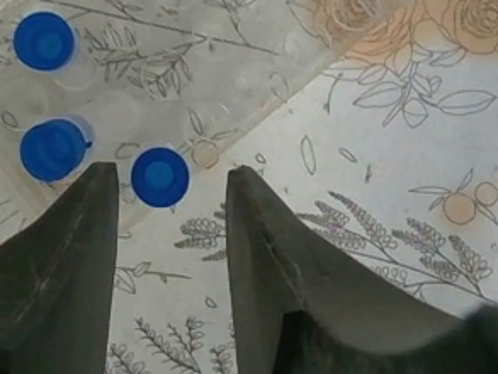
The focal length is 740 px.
Question: To move the blue cap @ (160,169) away from the middle of the image, do I slide it left or right? Format: JSON
Answer: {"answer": "left"}

Question: Want the blue cap @ (160,169) closer to the image centre? Push it from which side, left or right? Format: JSON
Answer: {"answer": "left"}

